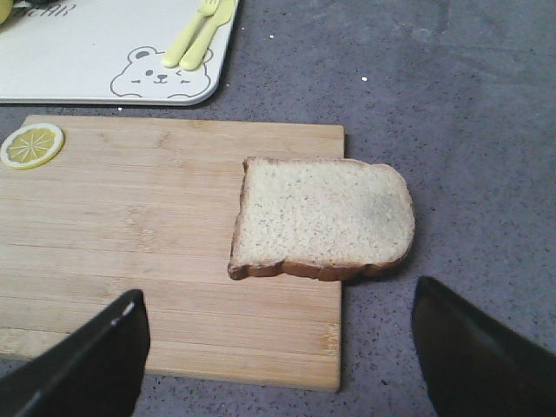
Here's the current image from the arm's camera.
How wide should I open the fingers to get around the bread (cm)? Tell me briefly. It's about 13.8 centimetres across.
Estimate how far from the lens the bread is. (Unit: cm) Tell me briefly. Roughly 33.4 centimetres.
